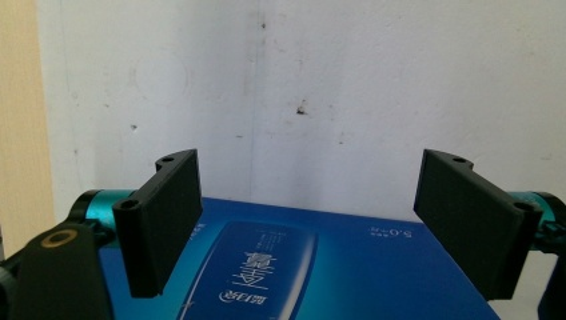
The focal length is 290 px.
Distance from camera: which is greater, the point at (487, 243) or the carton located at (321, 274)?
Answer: The carton located at (321, 274)
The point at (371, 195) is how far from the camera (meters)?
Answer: Roughly 0.250 metres
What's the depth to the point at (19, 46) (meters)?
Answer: Roughly 0.270 metres
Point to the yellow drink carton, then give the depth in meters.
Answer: There isn't a yellow drink carton in this view.
